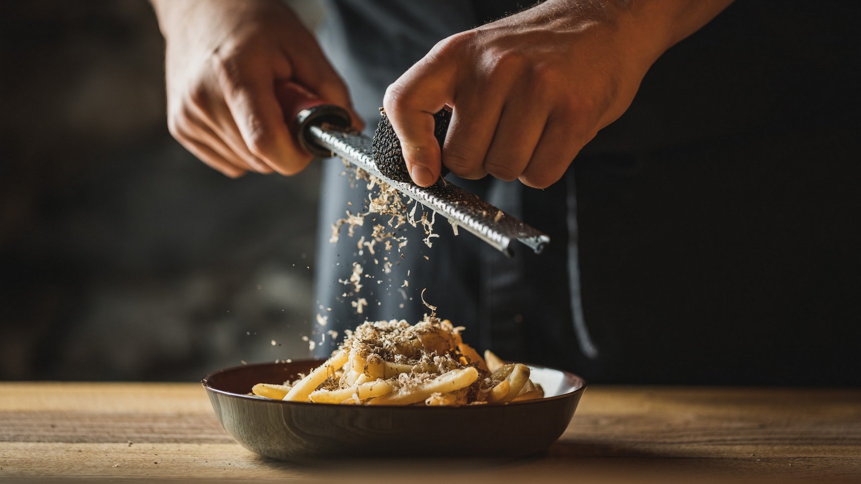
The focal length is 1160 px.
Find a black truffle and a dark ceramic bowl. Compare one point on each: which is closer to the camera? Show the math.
Black truffle: at (393, 149), depth: about 63.9 cm
Dark ceramic bowl: at (387, 419), depth: about 56.3 cm
Depths: 56.3 < 63.9
Answer: dark ceramic bowl
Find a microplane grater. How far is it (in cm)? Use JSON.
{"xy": [435, 194], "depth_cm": 62.2}
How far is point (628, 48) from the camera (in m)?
0.676
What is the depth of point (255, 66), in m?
0.827
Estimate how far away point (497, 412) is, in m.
0.573
